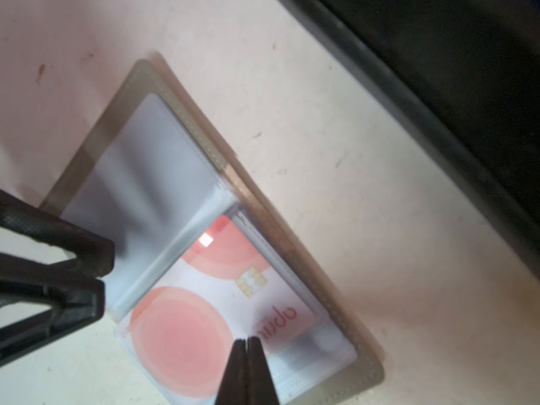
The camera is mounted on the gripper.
Need depth of the point at (196,164) from the camera. Use a full sentence.
Relative to the camera, the point at (196,164) sits at a depth of 0.108 metres.
Camera-to-point at (6,88) range? Tell me briefly.
The point at (6,88) sits 0.131 metres from the camera.
What's the length of the vector from the point at (196,164) to the point at (341,338)? Use a full sentence.
Going straight from the point at (196,164) to the point at (341,338) covers 0.091 metres.
Camera-to-point at (469,351) range? Use a full sentence.
The z-distance from the camera to the point at (469,351) is 0.096 metres.
